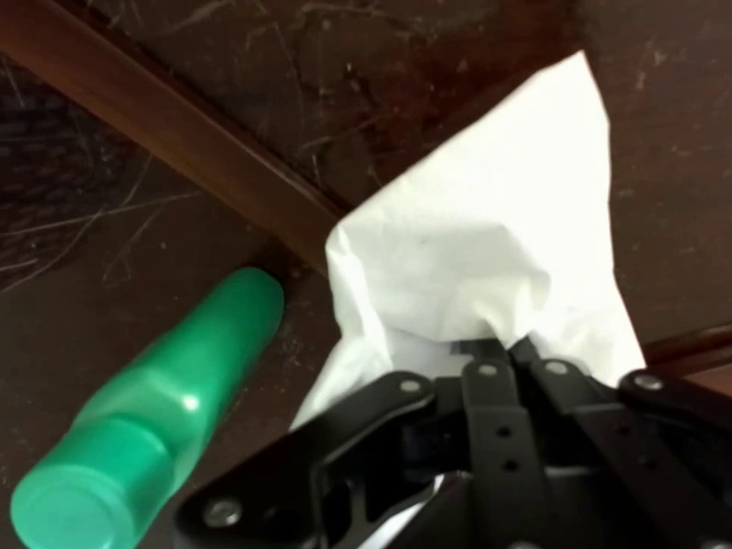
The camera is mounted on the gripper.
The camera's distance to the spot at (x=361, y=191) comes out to 17 centimeters.
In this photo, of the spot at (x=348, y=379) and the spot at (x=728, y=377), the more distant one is the spot at (x=728, y=377).
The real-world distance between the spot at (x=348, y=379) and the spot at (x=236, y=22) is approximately 11 centimeters.
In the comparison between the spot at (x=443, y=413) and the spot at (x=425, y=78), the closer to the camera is the spot at (x=443, y=413).
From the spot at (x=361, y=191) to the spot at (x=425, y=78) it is 4 centimeters.
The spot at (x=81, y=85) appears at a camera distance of 17 centimeters.
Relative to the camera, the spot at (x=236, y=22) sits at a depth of 16 centimeters.
